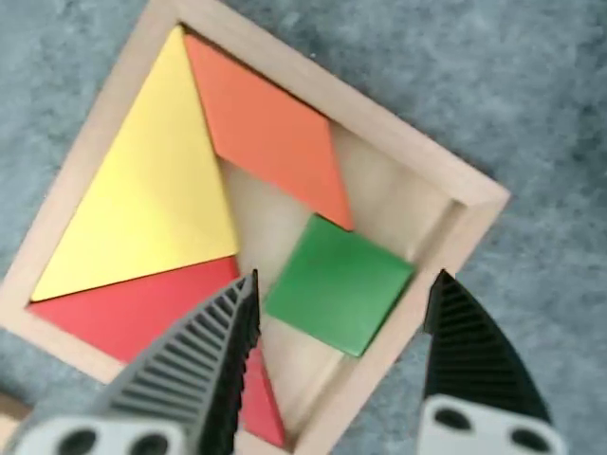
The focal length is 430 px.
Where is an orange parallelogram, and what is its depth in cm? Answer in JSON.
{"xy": [270, 133], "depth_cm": 12.8}
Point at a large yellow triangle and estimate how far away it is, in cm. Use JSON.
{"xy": [143, 209], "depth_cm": 13.2}
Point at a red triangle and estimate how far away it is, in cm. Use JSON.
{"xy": [124, 307], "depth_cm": 13.8}
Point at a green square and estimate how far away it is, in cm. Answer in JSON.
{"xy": [337, 285], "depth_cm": 13.5}
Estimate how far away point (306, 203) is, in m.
0.131
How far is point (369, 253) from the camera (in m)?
0.134
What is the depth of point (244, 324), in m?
0.105
